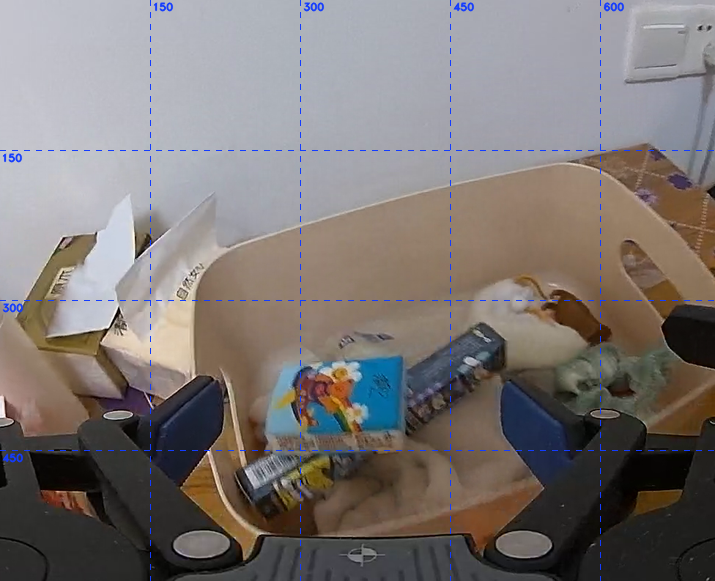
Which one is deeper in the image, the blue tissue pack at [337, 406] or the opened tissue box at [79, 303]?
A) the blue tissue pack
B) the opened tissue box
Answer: B)
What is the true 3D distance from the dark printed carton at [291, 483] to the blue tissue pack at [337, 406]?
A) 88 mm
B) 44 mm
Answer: B)
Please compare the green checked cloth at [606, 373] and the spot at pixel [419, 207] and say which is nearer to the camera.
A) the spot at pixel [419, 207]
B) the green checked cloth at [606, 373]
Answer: B)
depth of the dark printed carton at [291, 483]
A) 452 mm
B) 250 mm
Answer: B)
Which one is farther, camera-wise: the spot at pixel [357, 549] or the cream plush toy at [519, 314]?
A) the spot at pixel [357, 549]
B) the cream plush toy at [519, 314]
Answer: B)
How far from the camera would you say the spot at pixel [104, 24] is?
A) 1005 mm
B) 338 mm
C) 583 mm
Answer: B)
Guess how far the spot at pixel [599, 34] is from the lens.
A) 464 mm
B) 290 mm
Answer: A)
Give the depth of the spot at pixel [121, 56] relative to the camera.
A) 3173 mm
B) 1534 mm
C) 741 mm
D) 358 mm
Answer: D)
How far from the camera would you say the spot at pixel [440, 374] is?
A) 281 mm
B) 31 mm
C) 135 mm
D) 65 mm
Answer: A)
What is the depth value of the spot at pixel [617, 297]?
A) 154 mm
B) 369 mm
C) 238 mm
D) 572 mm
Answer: B)
